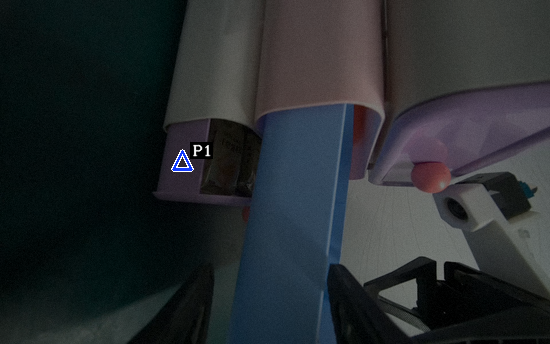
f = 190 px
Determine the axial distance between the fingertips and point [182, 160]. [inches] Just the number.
1.6
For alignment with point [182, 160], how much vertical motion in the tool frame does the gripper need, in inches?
up by 1.6
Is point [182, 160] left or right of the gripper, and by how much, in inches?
left by 2.1
